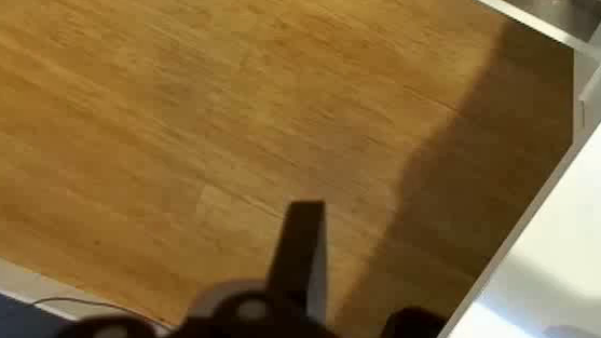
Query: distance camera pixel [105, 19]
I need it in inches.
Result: 60.8
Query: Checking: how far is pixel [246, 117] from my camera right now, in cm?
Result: 155.3
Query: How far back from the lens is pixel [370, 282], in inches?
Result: 65.8
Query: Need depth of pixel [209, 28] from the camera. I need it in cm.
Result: 148.2
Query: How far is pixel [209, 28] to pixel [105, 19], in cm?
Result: 21.1
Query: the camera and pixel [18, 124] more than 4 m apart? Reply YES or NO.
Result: NO
